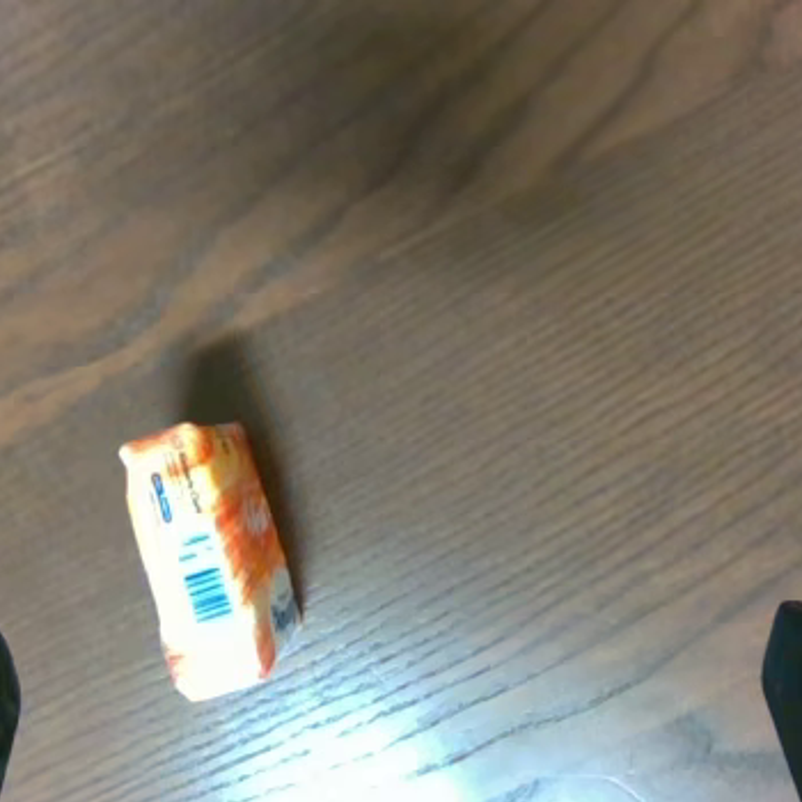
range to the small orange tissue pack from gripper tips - 0.119 m
